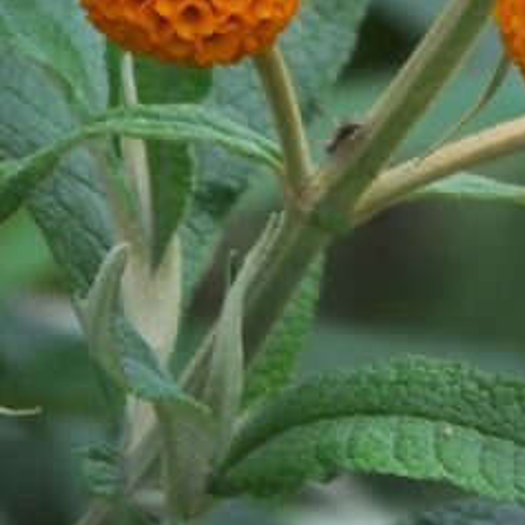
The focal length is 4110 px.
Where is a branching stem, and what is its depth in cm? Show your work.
Location: (286, 120)
Edge pixels: (269, 49), (300, 198)
Apparent size = √((300 - 269)² + (198 - 49)²) = 152 px
Physical size ≈ 1.2 cm
Depth = focal length · physical size / apparent size = 4110 · 1.2 / 152 = 32.4 cm
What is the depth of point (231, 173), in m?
0.38
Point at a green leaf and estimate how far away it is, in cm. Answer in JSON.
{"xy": [475, 450], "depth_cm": 32.1}
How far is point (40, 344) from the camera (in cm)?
44.1
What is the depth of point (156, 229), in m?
0.35
